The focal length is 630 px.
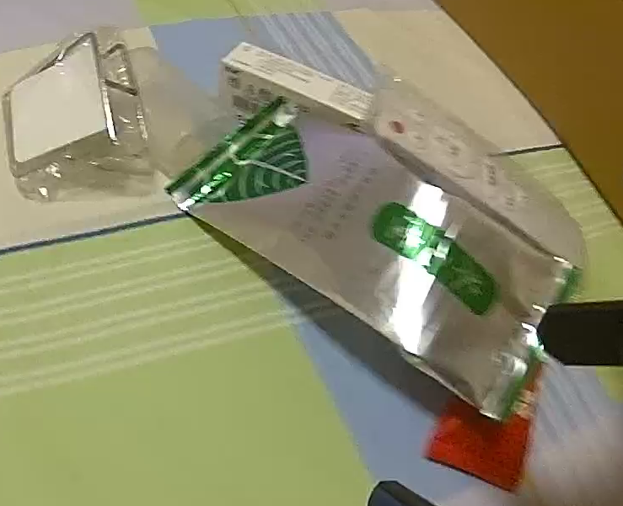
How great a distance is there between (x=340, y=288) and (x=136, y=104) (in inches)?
5.63

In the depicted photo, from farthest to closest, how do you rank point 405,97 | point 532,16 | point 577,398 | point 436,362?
1. point 532,16
2. point 405,97
3. point 577,398
4. point 436,362

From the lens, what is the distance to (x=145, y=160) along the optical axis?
0.312 m

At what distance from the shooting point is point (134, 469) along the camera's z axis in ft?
0.725

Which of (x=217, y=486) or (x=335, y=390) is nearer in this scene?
(x=217, y=486)

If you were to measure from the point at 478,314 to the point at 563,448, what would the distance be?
0.284 feet

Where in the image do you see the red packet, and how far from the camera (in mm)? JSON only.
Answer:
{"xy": [482, 446], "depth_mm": 253}

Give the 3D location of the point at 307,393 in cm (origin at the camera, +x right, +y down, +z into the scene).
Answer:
(-0.1, 5.9, 26.0)

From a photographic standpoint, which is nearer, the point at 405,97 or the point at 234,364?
the point at 234,364

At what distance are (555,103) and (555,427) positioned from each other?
0.813 feet

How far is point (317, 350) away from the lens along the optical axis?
0.275m

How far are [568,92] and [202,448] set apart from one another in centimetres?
34.6

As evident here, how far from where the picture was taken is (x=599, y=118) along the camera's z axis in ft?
1.273

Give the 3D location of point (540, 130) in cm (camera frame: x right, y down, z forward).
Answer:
(17.0, -9.1, 43.4)

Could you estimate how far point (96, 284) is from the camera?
270 mm

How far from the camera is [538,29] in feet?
1.381

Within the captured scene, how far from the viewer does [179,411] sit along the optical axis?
24.1 cm

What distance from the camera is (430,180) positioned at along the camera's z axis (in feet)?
0.880

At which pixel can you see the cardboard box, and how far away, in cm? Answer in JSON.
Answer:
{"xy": [592, 42], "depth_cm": 37.6}
